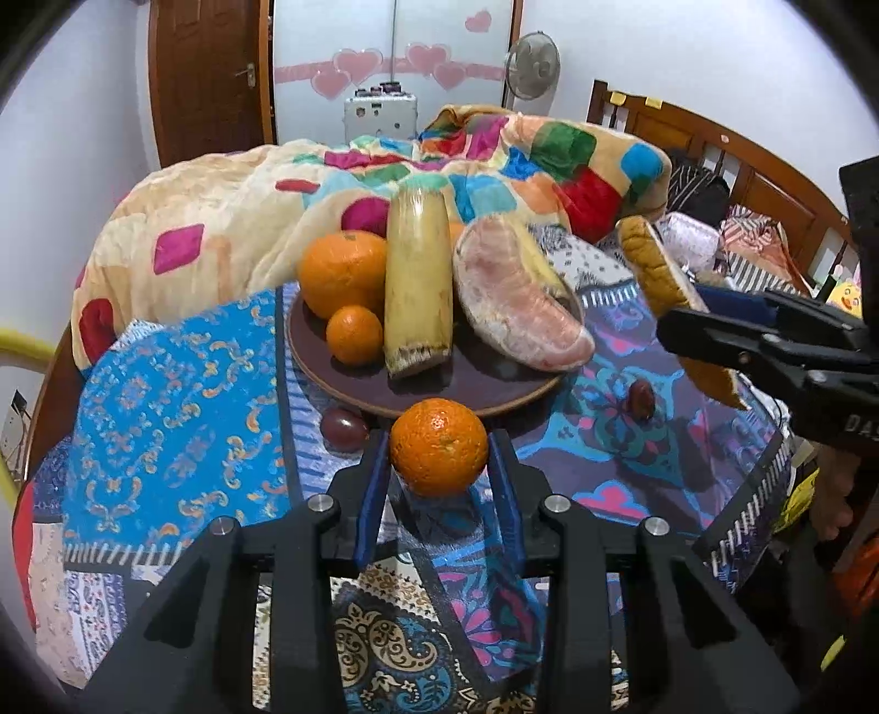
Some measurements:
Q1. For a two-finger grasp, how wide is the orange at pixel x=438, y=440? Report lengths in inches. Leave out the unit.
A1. 1.3

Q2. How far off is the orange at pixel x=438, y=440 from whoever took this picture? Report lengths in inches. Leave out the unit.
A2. 4.2

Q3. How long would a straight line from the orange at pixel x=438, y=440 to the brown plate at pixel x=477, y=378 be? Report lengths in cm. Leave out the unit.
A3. 8.3

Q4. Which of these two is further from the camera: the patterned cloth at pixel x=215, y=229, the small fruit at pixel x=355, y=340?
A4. patterned cloth

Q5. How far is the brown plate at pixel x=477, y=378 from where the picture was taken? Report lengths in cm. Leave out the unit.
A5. 18.6

